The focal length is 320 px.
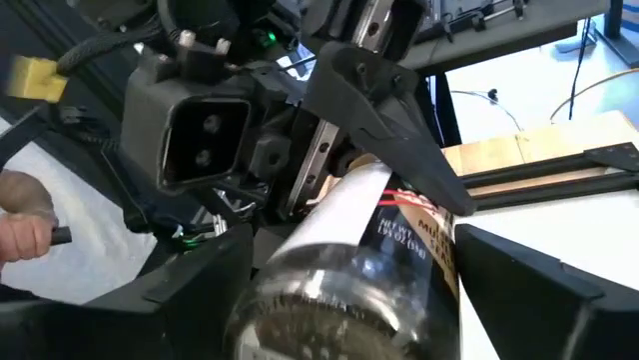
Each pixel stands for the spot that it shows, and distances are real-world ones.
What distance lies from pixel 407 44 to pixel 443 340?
14.4 centimetres

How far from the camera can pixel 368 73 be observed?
14.0 cm

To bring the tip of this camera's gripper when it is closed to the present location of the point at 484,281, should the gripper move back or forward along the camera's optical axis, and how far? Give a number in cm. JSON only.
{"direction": "back", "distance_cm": 2.2}

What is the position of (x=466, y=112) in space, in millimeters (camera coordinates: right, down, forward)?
(974, -467, 2205)

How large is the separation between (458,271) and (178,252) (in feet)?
2.986

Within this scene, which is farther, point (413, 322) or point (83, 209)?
point (83, 209)

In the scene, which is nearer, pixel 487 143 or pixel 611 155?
pixel 611 155

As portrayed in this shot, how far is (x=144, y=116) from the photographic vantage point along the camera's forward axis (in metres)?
0.136

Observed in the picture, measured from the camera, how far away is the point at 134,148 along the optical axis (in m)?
0.143

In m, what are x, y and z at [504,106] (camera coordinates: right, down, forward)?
(1.165, -0.480, 2.077)

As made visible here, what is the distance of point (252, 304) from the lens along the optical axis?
0.073 m

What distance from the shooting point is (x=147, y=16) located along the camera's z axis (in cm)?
16.5

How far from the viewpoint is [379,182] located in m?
0.113

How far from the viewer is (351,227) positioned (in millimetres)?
84

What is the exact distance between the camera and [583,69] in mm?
2005

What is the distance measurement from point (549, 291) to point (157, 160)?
13.9cm

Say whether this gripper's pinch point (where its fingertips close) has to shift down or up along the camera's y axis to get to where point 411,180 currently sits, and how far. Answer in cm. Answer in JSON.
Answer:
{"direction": "up", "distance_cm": 1.9}

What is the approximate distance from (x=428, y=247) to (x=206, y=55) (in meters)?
0.119

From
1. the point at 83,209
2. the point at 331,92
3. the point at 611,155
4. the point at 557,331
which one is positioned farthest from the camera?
the point at 83,209

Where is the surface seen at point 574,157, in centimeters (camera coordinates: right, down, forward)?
(41.8, -3.9, 53.5)

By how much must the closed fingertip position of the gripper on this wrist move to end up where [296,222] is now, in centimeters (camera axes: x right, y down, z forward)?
(-2.7, 0.5, 7.7)

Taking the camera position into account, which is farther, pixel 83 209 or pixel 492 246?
pixel 83 209

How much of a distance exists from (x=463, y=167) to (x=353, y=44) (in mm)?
572

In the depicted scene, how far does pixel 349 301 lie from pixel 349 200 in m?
0.040

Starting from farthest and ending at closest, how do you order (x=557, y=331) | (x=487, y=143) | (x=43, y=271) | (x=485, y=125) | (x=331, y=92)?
(x=485, y=125)
(x=43, y=271)
(x=487, y=143)
(x=331, y=92)
(x=557, y=331)

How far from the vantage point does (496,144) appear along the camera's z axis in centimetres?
65.1

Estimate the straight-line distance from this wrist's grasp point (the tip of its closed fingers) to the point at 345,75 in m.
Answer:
0.066
